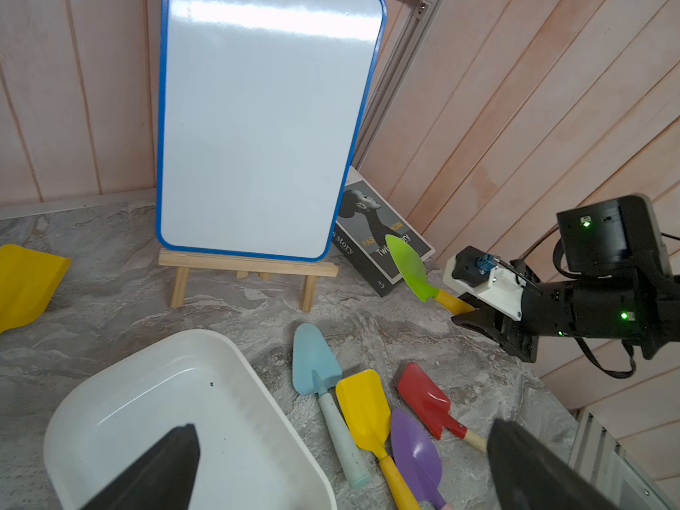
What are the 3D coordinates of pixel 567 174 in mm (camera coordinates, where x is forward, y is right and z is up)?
(547, 403, 134)

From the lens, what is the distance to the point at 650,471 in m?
0.562

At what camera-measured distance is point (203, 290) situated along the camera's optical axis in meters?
0.434

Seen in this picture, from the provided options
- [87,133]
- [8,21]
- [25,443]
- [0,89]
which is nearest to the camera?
[25,443]

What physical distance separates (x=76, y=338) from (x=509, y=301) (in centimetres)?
48.3

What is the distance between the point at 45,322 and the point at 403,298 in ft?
1.652

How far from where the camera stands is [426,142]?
2.299 feet

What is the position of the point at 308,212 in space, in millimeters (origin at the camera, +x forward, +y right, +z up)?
(399, -41, 50)

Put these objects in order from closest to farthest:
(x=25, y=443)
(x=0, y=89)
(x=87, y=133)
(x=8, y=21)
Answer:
(x=25, y=443), (x=8, y=21), (x=0, y=89), (x=87, y=133)

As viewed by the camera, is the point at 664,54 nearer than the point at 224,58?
No

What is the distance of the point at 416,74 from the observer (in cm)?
67.7

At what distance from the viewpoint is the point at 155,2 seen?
0.376 metres

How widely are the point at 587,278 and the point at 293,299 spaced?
0.370 metres

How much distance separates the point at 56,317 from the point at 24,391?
0.075m

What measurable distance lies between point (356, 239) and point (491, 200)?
0.995 feet

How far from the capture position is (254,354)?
409 mm

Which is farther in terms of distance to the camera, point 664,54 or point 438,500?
point 664,54

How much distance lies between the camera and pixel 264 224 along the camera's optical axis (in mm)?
385

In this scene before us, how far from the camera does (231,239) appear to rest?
0.379m

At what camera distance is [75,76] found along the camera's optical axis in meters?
0.377

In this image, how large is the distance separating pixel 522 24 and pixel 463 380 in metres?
0.584

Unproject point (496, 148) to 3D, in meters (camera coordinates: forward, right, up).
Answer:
(0.612, 0.308, 0.197)
